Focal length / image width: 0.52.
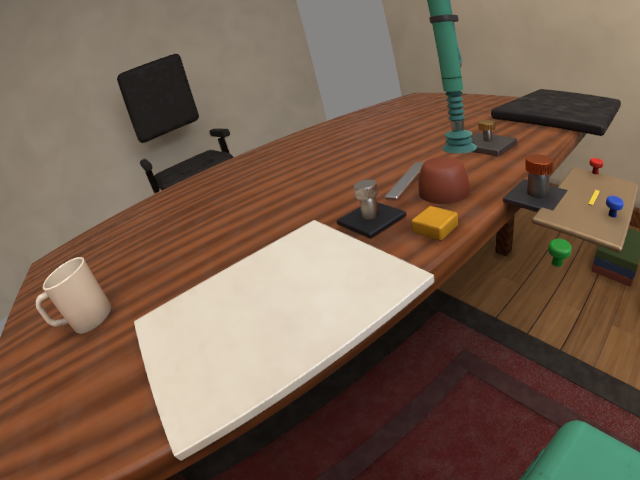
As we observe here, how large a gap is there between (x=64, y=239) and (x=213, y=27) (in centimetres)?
243.0

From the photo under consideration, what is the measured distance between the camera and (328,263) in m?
0.42

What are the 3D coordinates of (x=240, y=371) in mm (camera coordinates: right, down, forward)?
(-77, 127, 299)

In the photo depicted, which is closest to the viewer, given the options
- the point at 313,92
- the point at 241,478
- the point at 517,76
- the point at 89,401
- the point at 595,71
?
the point at 89,401

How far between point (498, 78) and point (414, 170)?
5.531ft

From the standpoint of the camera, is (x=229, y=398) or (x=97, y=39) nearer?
(x=229, y=398)

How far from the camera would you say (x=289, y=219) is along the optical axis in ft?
1.93

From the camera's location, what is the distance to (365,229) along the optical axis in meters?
0.48

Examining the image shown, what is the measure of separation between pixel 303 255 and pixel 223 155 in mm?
1957

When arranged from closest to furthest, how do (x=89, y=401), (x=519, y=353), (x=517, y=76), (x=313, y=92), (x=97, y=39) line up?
(x=89, y=401) → (x=519, y=353) → (x=517, y=76) → (x=97, y=39) → (x=313, y=92)

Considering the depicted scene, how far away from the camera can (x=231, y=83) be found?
2936 mm

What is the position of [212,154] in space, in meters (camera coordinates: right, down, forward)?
(-0.798, -0.635, 2.332)

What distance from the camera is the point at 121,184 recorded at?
8.642 ft

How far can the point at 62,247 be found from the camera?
0.85 metres

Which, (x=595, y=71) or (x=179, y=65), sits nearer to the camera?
(x=595, y=71)

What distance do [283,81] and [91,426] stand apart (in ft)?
11.54

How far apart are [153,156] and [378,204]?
9.277ft

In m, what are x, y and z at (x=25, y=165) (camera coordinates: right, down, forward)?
(-2.545, -0.644, 2.032)

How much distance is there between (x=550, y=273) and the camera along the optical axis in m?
1.27

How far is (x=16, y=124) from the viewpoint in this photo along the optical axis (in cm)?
187.3

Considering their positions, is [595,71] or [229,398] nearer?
[229,398]

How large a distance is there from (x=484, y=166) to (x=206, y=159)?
2.04m

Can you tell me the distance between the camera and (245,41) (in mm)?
2856
